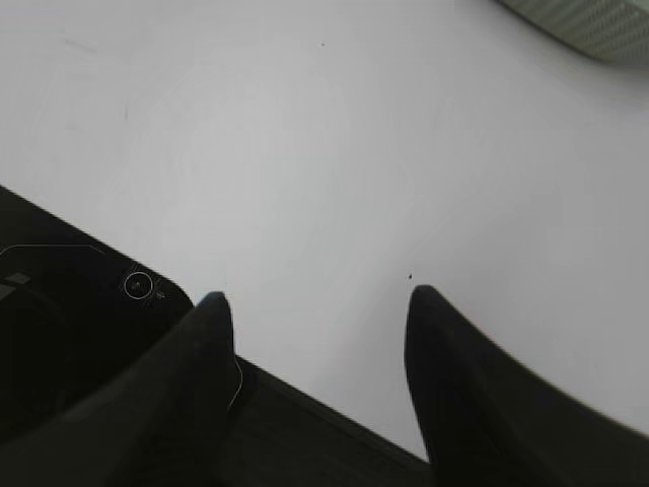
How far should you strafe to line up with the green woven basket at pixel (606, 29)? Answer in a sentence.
That's 8.0 in to the right.

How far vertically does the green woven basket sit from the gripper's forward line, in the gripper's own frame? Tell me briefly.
Looks like 2.1 in up.

